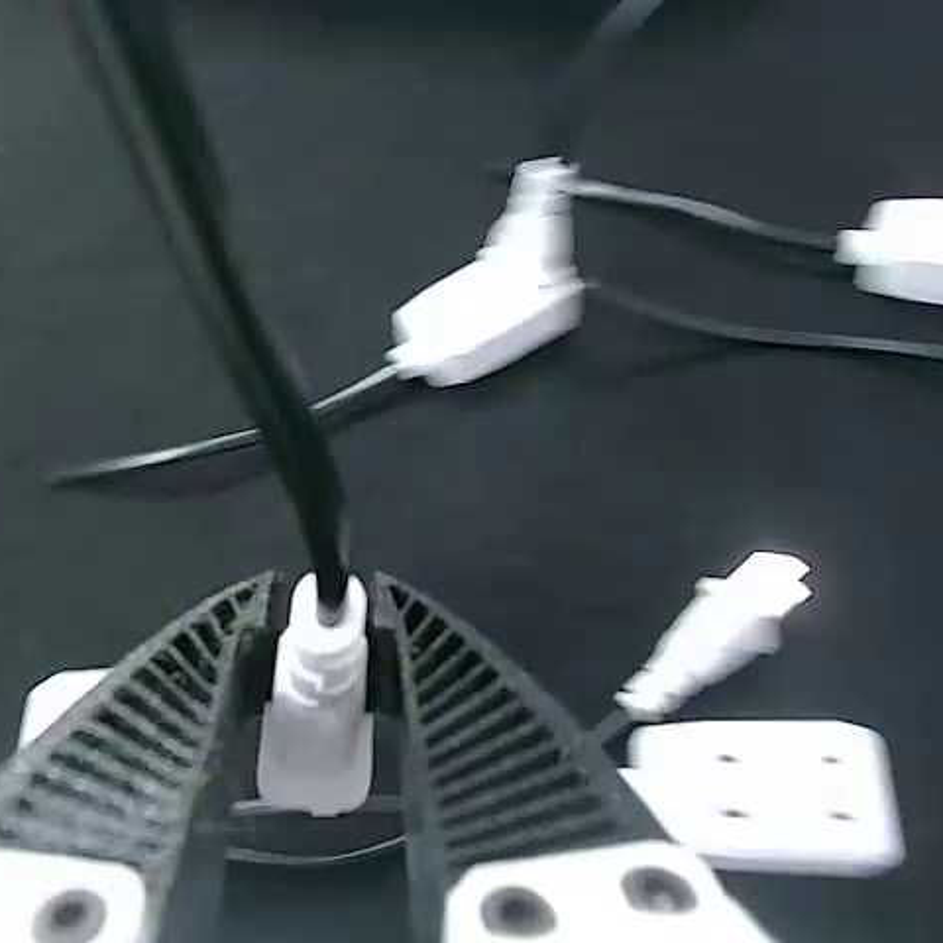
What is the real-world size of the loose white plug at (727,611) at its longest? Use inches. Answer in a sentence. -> Taking its longest dimension, the loose white plug at (727,611) measures about 2.2 in.
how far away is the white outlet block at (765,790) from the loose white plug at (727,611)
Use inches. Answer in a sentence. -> Taking depth into account, the loose white plug at (727,611) and the white outlet block are 1.8 in apart.
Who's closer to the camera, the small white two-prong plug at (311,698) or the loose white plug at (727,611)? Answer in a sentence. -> Looking at the small white two-prong plug at (311,698) and the loose white plug at (727,611), the camera sits closer to the small white two-prong plug.
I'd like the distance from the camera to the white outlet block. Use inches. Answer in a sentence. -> Relative to the camera, the white outlet block sits at a depth of 7.6 in.
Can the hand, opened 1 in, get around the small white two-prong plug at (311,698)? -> Yes.
